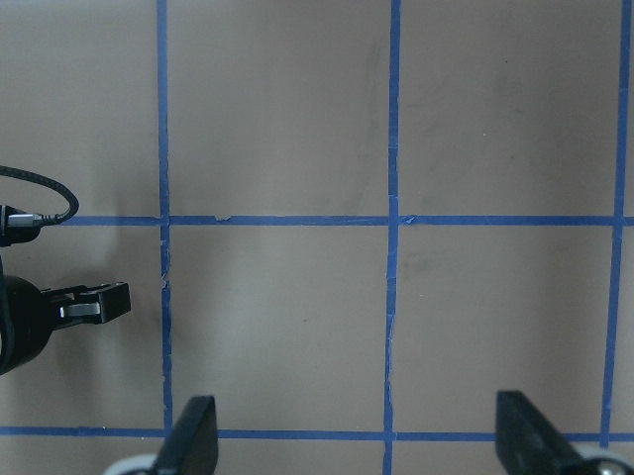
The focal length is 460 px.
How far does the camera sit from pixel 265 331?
0.499 m

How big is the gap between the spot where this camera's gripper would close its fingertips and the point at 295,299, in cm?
33.6

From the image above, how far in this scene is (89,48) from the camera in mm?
476

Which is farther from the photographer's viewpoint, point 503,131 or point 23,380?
point 23,380

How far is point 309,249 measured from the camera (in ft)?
1.606

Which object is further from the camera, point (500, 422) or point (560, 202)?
point (560, 202)

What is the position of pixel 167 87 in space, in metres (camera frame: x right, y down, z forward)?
(-0.156, -0.157, 0.478)

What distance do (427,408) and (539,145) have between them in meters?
0.303

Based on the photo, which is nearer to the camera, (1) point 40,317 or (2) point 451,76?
(1) point 40,317

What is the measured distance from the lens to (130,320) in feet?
1.643

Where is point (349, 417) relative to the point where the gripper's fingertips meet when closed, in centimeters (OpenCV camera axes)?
(2.2, 13.8, 34.5)

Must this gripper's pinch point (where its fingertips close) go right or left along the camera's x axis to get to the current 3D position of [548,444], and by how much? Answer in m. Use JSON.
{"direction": "right", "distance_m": 0.044}

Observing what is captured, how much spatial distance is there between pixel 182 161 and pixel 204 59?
0.351 ft

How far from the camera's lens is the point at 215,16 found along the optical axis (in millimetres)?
470

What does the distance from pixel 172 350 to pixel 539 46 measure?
0.499 metres

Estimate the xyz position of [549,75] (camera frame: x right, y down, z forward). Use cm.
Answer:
(23.5, -16.6, 46.7)

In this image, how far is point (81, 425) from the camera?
0.513 meters

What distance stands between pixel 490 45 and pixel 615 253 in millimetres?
254

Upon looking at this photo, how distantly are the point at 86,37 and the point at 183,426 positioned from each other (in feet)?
1.575

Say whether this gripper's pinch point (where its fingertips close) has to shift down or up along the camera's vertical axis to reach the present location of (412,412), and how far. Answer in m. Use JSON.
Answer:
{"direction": "down", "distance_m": 0.132}

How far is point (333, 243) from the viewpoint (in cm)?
48.8

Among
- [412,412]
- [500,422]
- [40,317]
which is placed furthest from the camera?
[412,412]

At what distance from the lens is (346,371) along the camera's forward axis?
1.642ft

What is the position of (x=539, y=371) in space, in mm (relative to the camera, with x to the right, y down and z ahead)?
(238, 144, 496)

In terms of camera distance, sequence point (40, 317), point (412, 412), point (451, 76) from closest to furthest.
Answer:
point (40, 317), point (451, 76), point (412, 412)

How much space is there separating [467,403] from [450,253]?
0.166 metres

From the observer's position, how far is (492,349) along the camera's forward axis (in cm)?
49.5
